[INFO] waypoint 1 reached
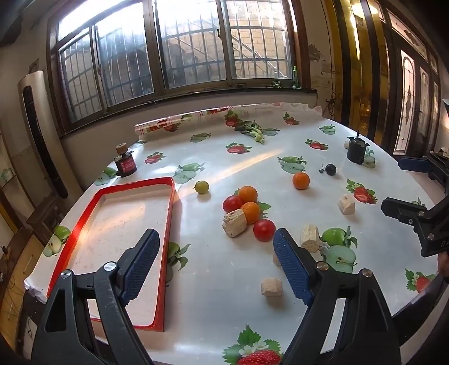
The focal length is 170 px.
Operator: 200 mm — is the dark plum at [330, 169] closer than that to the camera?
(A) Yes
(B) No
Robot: B
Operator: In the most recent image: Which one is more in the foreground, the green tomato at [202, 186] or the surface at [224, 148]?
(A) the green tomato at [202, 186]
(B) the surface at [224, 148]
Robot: A
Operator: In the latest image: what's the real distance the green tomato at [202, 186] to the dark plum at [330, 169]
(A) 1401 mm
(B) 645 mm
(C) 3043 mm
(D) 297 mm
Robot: D
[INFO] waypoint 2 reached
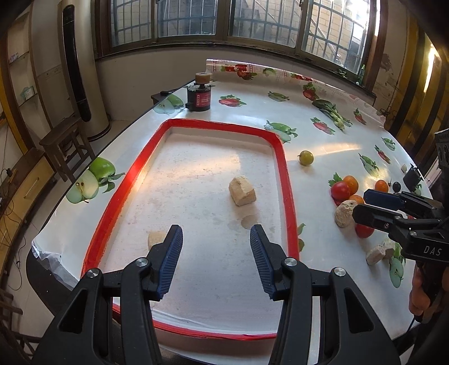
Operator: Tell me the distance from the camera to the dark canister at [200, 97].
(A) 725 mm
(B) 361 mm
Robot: B
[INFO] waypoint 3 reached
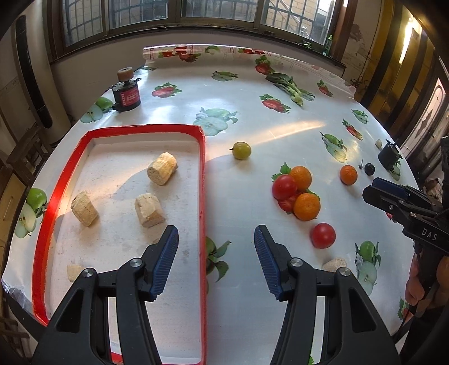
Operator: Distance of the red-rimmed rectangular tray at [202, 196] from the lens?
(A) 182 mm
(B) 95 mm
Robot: A
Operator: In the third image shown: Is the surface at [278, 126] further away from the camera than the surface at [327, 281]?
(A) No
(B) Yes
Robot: B
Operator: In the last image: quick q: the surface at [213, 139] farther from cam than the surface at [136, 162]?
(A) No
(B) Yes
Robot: B
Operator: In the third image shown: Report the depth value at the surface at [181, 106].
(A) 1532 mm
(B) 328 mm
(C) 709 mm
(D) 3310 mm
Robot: B
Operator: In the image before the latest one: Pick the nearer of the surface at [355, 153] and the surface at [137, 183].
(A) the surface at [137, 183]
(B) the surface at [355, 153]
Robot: A
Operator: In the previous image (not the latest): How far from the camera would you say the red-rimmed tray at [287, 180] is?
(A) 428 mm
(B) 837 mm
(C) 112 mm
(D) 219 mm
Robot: D
